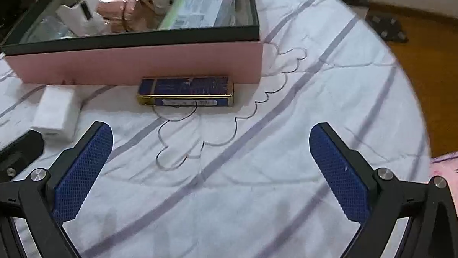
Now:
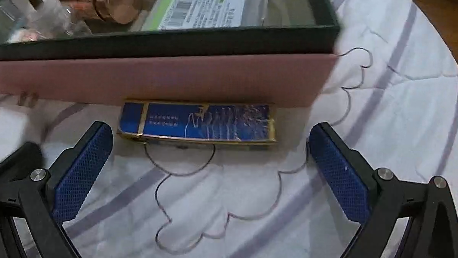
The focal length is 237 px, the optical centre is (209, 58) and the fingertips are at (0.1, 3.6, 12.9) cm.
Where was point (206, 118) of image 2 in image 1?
[191, 84]
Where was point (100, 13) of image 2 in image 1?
[126, 28]
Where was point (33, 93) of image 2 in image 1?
[72, 79]
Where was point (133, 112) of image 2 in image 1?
[147, 84]
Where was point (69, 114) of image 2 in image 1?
[100, 92]
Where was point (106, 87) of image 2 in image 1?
[128, 70]
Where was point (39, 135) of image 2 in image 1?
[78, 106]
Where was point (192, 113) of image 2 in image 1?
[183, 82]
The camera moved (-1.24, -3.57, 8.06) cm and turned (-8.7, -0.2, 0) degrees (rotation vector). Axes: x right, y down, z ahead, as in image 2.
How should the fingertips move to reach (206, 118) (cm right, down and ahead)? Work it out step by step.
Same point in image 1: (191, 84)
Lens distortion: small
Corrected for the turn = (191, 84) rotated by (8.7, 0.2, 0) degrees = (192, 48)
Shift in y = 48 - 118 = -70 px
Pixels from centre = 48 - 58 = -10 px
Depth = (focal length · move down - pixels from centre · move ahead) / shift = (237 · (-3.57) - (-10) · 8.06) / (-70) = (-846.09 - (-80.6)) / (-70) = -765.49 / (-70) = 10.9 cm
Right of the camera = (x - centre x) · depth / focal length = (206 - 209) · 10.9 / 237 = -0.1 cm
Down from the camera = (y - centre y) · depth / focal length = (118 - 58) · 10.9 / 237 = 2.8 cm
Offset = (right, down, depth) - fingertips = (-0.1, 2.8, 10.9) - (0.1, 3.6, 12.9) = (-0.2, -0.8, -2.0) cm
Is that point where the fingertips would close? maybe
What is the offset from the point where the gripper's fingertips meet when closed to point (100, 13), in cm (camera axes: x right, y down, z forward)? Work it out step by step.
Same point in image 1: (126, 28)
Lens distortion: too large to triangulate
Depth ≈ 14.2 cm
Right of the camera ≈ -7.1 cm
Down from the camera ≈ -2.9 cm
Offset = (right, down, depth) - fingertips = (-7.1, -2.9, 14.2) - (0.1, 3.6, 12.9) = (-7.2, -6.5, 1.3) cm
Is that point where the fingertips would close? no
